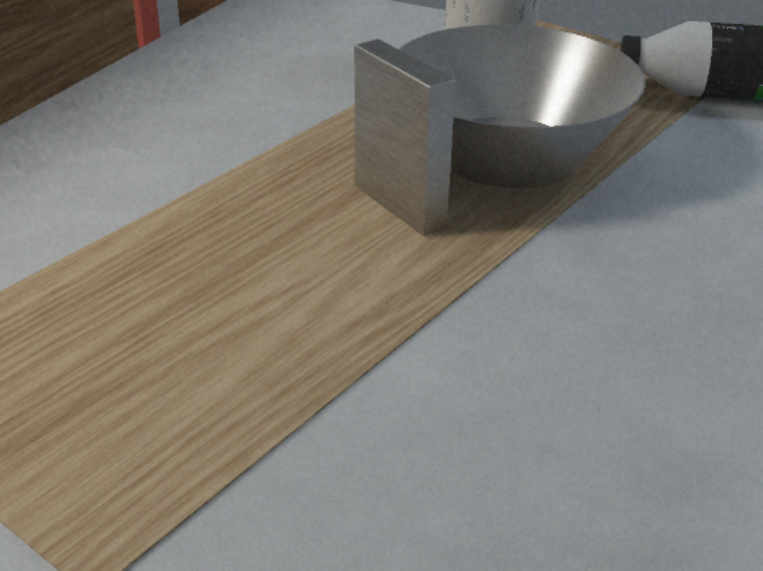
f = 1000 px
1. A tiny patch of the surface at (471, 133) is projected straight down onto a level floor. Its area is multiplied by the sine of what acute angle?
27°
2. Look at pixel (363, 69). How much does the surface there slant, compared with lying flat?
90°
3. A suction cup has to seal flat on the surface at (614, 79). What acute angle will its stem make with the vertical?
62°
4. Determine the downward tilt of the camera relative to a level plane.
36°
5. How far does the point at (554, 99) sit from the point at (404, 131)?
19 centimetres
